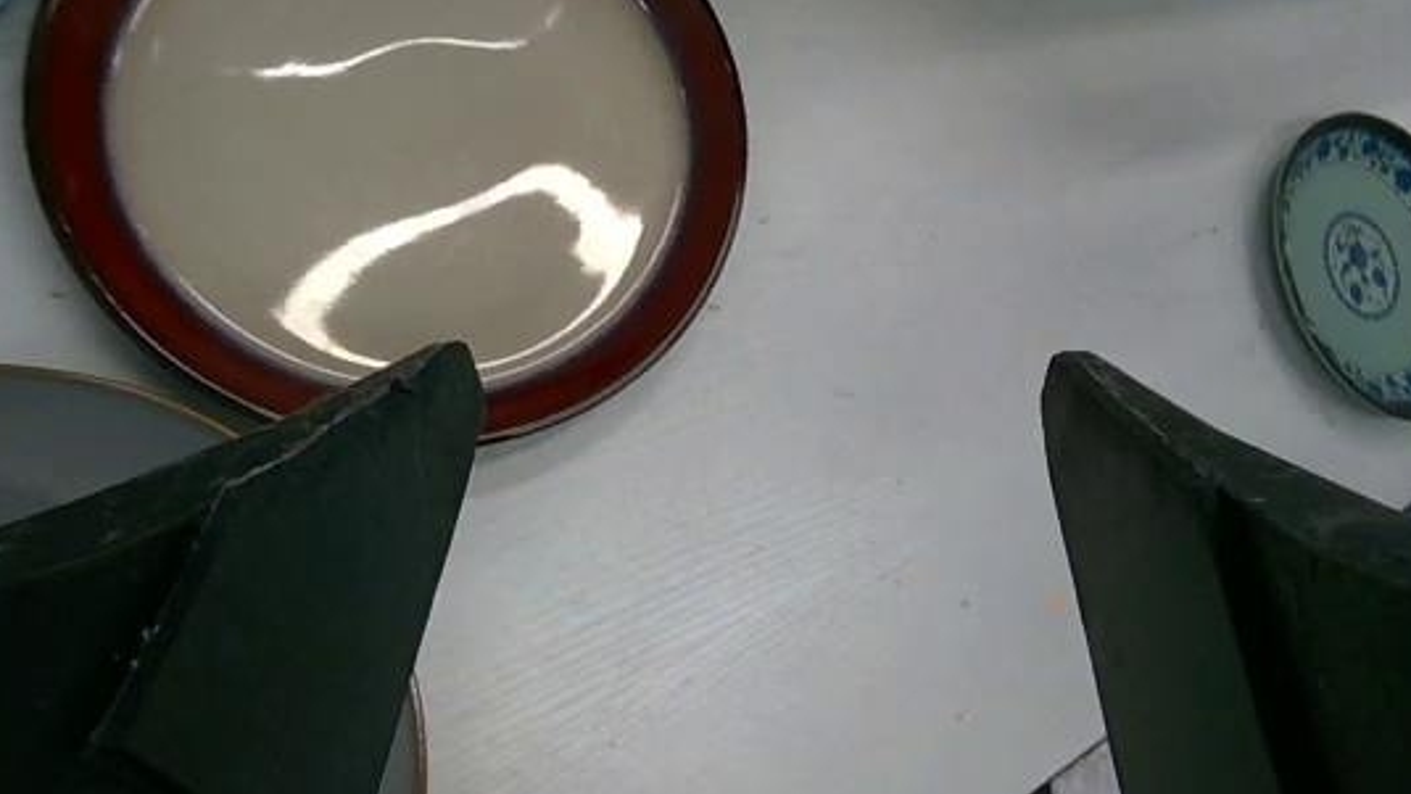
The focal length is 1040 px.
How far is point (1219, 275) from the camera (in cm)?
46.4
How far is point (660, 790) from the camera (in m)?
0.31
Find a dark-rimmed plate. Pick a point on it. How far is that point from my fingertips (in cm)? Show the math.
Where the fingertips would meet: at (755, 372), depth ≈ 14.9 cm
Dark-rimmed plate: at (381, 88), depth ≈ 32.3 cm
Ahead = object depth - fingertip depth = 32.3 - 14.9 = 17.4 cm
Right of the fingertips ≈ -12.3 cm
Down from the fingertips ≈ -6.9 cm
Straight-line distance = √(ahead² + right² + down²) = √(17.4² + (-12.3)² + (-6.9)²) = 22.4 cm
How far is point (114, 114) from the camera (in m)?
0.29
